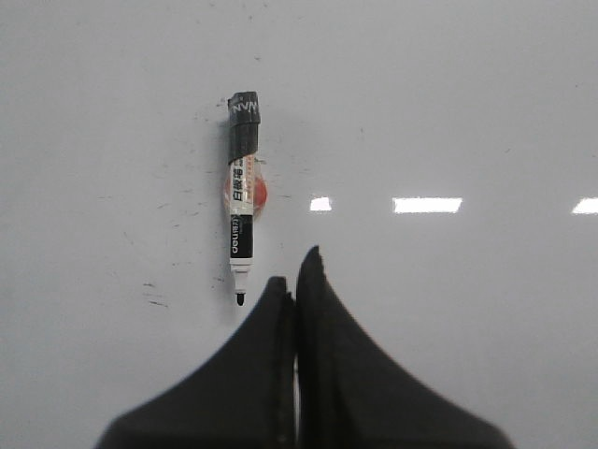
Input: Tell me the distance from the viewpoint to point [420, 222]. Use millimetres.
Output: 329 millimeters
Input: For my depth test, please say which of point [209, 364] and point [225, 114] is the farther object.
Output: point [225, 114]
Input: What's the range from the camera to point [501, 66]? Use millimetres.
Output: 337 millimeters
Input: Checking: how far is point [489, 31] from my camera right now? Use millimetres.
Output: 338 millimeters
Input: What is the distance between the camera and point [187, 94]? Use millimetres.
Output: 326 millimeters
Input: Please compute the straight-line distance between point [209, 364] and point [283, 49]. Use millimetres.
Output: 289 millimeters
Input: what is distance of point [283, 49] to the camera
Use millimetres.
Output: 331 millimeters
